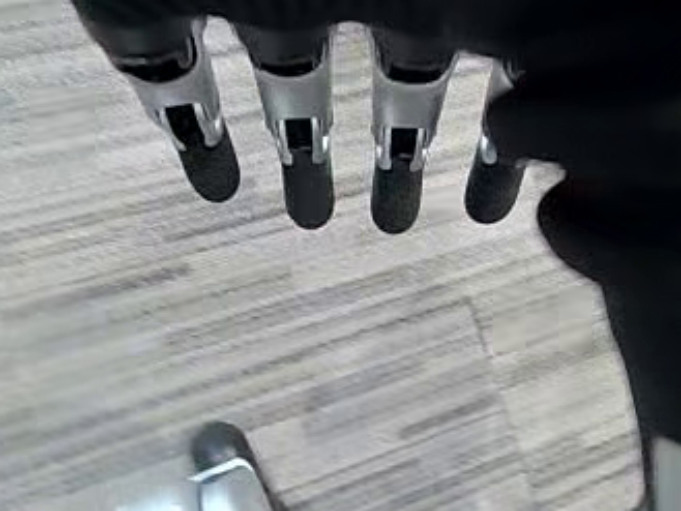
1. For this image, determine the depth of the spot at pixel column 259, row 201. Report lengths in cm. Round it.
63cm.
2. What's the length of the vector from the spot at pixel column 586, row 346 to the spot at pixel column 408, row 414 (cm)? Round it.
22cm.
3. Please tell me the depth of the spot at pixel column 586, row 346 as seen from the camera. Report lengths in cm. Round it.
68cm.
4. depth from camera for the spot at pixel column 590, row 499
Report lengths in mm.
653mm.
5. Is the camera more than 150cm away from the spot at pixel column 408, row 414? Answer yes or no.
No.
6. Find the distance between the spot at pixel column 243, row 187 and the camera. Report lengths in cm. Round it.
63cm.
